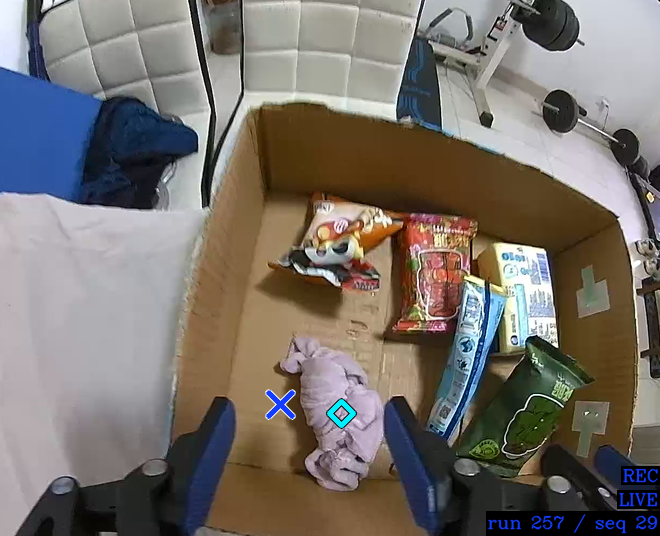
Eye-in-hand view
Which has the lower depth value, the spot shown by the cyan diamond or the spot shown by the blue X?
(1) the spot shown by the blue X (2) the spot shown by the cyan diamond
(2)
